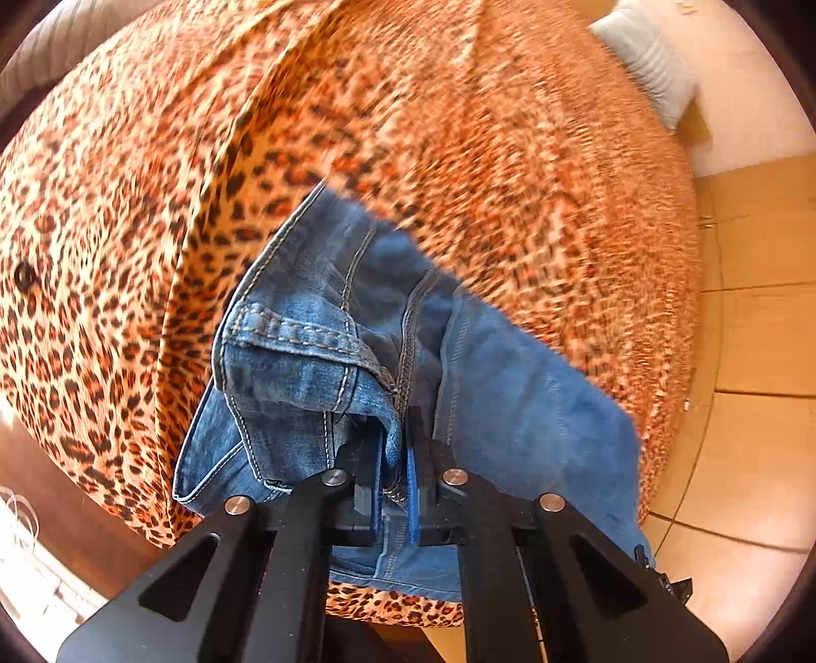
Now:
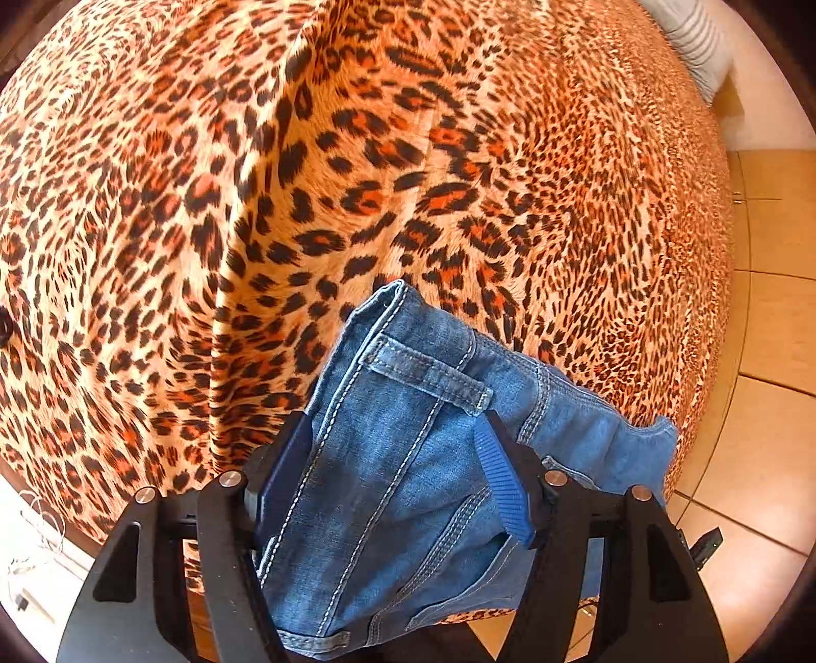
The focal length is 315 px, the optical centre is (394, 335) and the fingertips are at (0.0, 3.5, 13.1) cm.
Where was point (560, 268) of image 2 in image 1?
[446, 261]
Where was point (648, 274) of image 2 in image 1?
[561, 274]
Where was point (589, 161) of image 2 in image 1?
[488, 178]
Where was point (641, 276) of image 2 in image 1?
[552, 275]
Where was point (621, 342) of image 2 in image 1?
[531, 333]
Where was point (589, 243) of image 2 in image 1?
[482, 243]
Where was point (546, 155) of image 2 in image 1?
[439, 174]
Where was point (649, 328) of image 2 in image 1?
[571, 325]
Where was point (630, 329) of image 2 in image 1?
[542, 322]
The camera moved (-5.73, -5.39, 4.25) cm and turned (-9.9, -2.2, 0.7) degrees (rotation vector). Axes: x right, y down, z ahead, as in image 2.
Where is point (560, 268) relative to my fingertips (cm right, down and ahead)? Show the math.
In image 1: (446, 261)
Lens distortion: too large to triangulate
Depth ≈ 17.8 cm
Right of the camera ≈ 10.6 cm
Down from the camera ≈ -4.3 cm
Offset = (right, down, depth) - fingertips = (10.6, -4.3, 17.8) - (0.0, 3.5, 13.1) = (10.6, -7.8, 4.7) cm
If I closed now, would that point be between the fingertips? no
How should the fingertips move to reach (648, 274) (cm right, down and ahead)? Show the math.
In image 1: (561, 274)
Lens distortion: too large to triangulate
Depth ≈ 21.5 cm
Right of the camera ≈ 23.3 cm
Down from the camera ≈ -5.6 cm
Offset = (right, down, depth) - fingertips = (23.3, -5.6, 21.5) - (0.0, 3.5, 13.1) = (23.3, -9.1, 8.4) cm
If I closed now, would that point be between the fingertips? no
